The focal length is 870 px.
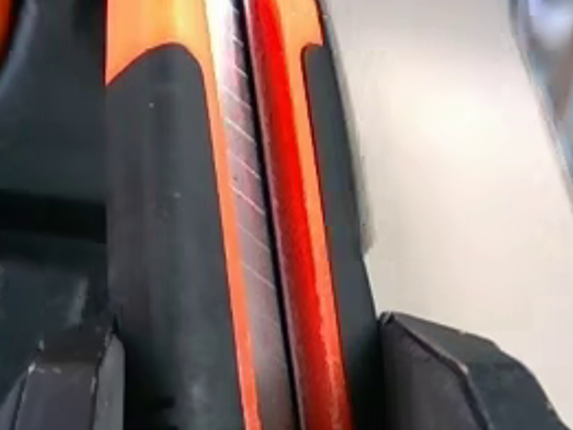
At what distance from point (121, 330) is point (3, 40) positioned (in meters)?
0.149

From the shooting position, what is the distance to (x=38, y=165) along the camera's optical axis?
0.192m

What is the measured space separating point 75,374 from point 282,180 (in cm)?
3.9

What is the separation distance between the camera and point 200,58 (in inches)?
4.09

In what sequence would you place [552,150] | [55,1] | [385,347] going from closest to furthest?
[385,347] → [55,1] → [552,150]

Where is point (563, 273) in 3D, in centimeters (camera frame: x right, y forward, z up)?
(7.3, 24.2, -1.6)

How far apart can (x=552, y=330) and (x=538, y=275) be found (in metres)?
0.017

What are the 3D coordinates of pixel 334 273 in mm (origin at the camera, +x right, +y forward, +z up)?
(5, 98, -7)

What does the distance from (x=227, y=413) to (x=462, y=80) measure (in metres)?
0.213

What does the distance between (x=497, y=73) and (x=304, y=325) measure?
0.680 feet

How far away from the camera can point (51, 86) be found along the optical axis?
0.669 feet

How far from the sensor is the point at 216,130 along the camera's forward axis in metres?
0.100

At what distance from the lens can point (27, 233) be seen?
197 mm

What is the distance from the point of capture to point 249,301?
0.095 m

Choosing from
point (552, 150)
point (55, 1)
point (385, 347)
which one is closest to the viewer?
point (385, 347)

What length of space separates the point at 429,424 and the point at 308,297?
22mm

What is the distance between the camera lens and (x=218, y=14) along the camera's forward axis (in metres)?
0.114

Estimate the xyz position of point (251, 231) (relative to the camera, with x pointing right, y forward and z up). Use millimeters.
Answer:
(-4, 100, -2)

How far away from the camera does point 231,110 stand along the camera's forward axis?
106 millimetres

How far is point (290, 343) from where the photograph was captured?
9.6 centimetres

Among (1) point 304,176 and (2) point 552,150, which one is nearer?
(1) point 304,176
